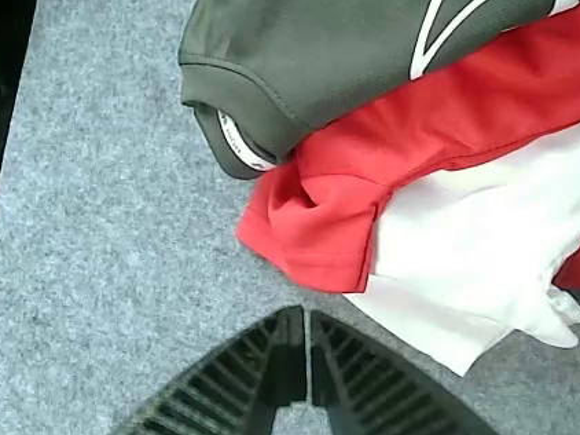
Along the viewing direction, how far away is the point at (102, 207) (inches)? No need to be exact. around 15 inches
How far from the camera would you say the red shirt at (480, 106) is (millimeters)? around 225 millimeters
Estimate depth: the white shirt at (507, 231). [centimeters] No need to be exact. around 23 centimeters
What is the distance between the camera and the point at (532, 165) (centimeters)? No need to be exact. around 23 centimeters
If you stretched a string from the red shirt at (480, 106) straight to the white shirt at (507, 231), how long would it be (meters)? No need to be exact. around 0.05 meters
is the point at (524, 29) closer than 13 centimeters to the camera no
